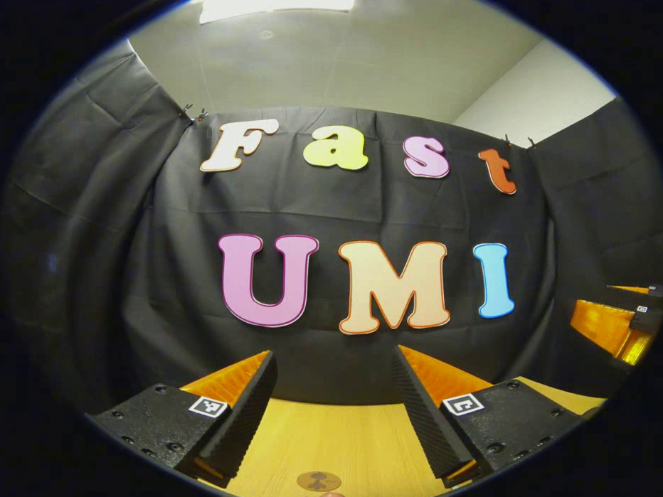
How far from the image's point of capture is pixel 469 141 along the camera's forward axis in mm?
854

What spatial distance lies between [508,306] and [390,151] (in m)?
0.791

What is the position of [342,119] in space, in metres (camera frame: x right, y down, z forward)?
(0.050, -0.685, 0.909)

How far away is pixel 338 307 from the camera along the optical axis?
0.614 metres

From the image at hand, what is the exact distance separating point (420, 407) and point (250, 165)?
2.982ft

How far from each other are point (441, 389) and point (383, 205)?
2.248ft

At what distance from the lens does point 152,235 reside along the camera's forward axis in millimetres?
650

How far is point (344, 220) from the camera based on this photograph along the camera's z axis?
69.1cm

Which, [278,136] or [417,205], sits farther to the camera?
[278,136]

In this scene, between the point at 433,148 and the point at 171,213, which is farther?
the point at 433,148

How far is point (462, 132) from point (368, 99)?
1743 millimetres

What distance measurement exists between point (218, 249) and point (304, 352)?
0.441 metres

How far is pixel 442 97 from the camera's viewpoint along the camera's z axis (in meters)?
1.877

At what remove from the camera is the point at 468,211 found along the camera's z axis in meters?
0.695

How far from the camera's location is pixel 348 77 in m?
1.776

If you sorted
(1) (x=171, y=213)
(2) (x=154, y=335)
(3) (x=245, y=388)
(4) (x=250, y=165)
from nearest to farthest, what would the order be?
(3) (x=245, y=388) < (2) (x=154, y=335) < (1) (x=171, y=213) < (4) (x=250, y=165)

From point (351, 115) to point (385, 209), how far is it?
627 mm

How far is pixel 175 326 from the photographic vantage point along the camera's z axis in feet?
1.903

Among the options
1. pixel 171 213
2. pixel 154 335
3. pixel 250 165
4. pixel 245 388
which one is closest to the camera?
pixel 245 388

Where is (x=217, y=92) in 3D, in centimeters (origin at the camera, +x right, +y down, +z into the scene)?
(-131.0, -202.7, 174.8)

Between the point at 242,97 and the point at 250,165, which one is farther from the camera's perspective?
the point at 242,97

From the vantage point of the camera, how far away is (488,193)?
723 mm

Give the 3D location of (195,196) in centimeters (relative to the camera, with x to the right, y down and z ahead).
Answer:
(-50.9, -22.1, 72.6)
